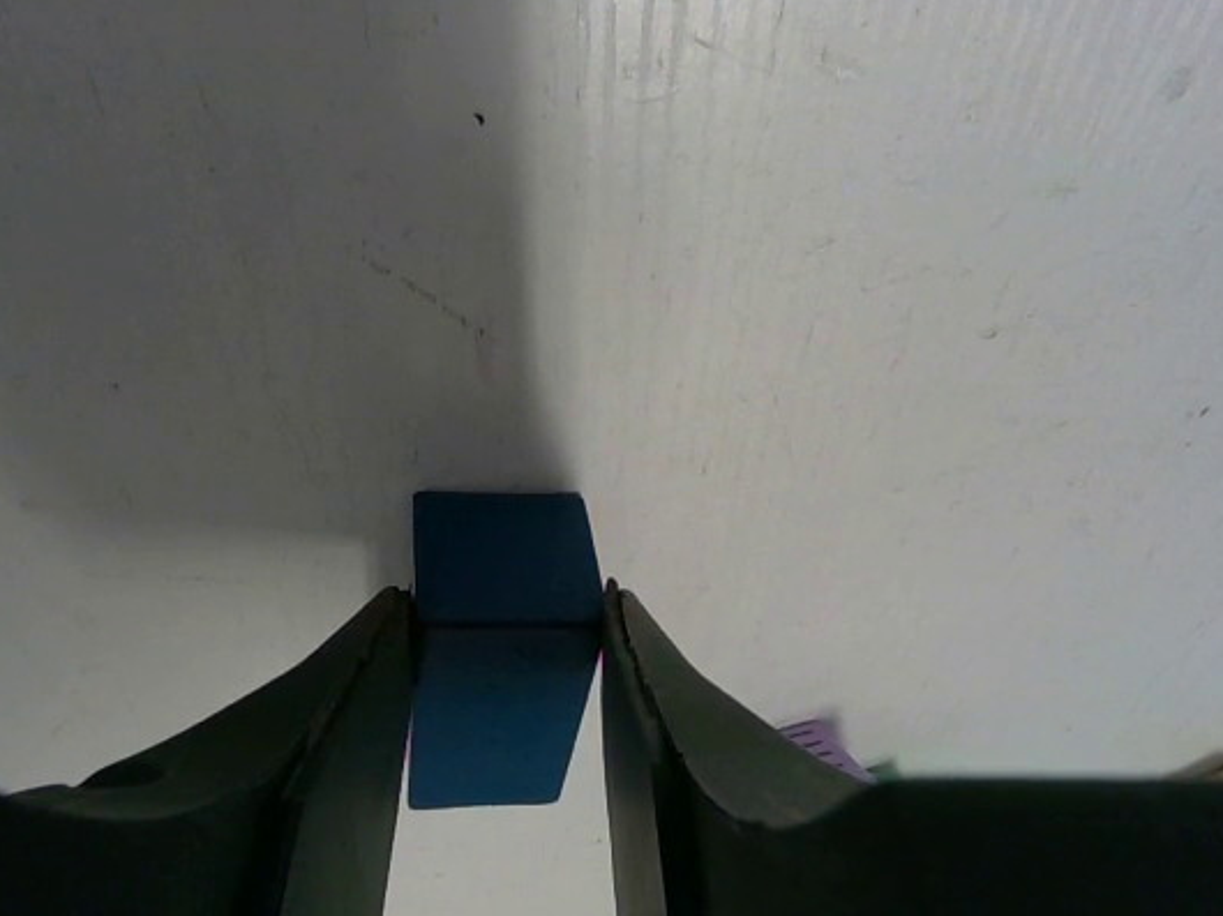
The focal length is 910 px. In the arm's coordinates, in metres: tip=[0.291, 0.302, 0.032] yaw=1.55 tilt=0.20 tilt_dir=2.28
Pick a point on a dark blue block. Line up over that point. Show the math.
Dark blue block: pixel (497, 559)
Where the gripper would land: (509, 605)
Gap right in the picture ~ -0.002 m
Gap up in the picture ~ 0.008 m
Picture right, in the arm's axes = (cos(yaw), sin(yaw)) = (cos(1.55), sin(1.55)) = (0.021, 1.000)
Picture up, in the arm's axes = (-sin(yaw), cos(yaw)) = (-1.000, 0.021)
Move = gap right * picture right + gap up * picture up = -0.002 * (0.021, 1.000) + 0.008 * (-1.000, 0.021) = (-0.008, -0.002) m
Target = tip + move = (0.291, 0.302) + (-0.008, -0.002) = (0.283, 0.300) m
Length of the move = sqrt((-0.008)**2 + (-0.002)**2) = 0.008 m
Lined up to begin with (within 0.02 m)? 0.008 < 0.02, so yes
